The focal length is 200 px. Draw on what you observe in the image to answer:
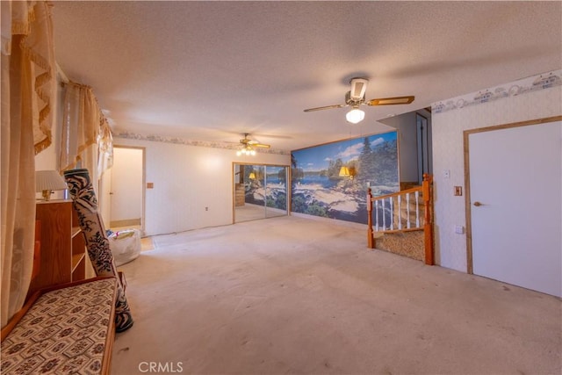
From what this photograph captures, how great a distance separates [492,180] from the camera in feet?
8.43

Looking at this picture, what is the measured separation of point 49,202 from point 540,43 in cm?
411

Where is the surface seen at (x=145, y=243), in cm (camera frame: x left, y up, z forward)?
(280, -116, 421)

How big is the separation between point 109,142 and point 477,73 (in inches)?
208

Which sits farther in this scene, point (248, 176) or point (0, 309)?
point (248, 176)

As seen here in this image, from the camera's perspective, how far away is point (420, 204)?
3514 mm

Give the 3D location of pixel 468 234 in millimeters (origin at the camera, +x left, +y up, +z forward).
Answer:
(-2530, -628, 2754)

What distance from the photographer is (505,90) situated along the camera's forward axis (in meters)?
2.47

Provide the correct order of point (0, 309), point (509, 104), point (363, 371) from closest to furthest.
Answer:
point (0, 309) → point (363, 371) → point (509, 104)

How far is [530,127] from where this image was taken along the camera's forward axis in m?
2.32

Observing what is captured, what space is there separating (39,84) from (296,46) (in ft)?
5.43

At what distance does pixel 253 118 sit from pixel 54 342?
11.1ft

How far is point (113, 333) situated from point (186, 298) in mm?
746

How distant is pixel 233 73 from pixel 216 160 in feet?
12.7

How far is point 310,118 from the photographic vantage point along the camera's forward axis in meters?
3.74

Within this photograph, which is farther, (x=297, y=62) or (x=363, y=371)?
(x=297, y=62)

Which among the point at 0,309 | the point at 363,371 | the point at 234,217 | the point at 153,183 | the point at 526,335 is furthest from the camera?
the point at 234,217

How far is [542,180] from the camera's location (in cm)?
226

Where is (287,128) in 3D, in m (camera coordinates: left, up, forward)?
(-0.14, 1.26, 4.37)

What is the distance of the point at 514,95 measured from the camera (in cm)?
242

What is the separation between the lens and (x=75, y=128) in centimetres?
220

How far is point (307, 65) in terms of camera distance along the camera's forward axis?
78.5 inches
